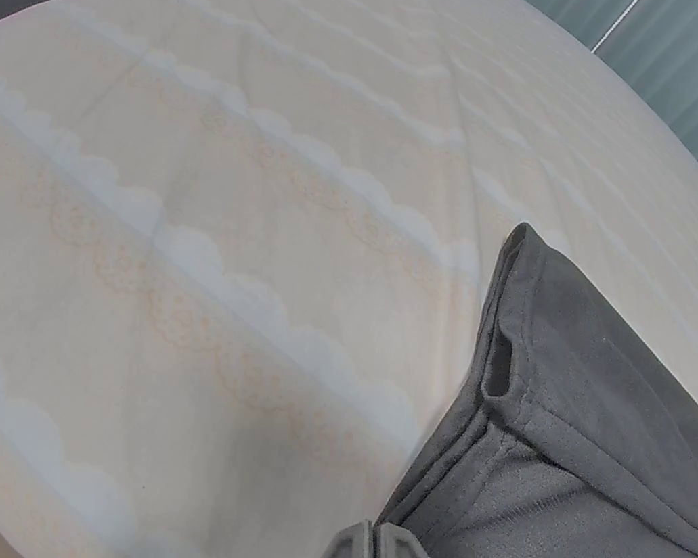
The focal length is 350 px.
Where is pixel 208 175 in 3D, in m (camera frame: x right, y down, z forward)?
(-0.054, -0.041, 0.133)

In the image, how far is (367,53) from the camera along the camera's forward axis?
25.2 cm

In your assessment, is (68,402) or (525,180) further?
(525,180)

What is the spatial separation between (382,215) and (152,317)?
100 mm

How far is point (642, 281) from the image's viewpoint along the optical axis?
0.219m

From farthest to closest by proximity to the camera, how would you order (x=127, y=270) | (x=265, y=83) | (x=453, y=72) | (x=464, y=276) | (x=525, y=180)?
(x=453, y=72) → (x=525, y=180) → (x=265, y=83) → (x=464, y=276) → (x=127, y=270)

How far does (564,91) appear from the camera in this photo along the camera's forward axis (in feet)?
1.310

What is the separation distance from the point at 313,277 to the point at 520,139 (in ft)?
0.712

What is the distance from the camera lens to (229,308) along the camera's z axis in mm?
107

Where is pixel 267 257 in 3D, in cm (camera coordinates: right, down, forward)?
(-2.8, -0.8, 12.2)

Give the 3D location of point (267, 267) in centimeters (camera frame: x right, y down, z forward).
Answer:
(-2.8, -0.4, 12.0)

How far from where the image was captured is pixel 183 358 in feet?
0.311

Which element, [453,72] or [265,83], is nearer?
[265,83]

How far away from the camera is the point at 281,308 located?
11.3cm

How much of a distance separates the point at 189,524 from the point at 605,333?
0.201 m

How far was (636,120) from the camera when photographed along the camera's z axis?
0.551m

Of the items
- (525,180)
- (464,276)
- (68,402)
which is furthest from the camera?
(525,180)

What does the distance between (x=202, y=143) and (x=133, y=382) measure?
101 mm

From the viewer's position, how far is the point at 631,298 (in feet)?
0.655

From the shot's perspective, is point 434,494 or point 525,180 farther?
point 525,180

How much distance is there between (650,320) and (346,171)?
0.226m

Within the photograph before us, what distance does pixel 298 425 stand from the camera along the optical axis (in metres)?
0.095

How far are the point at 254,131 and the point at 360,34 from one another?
7.33 inches
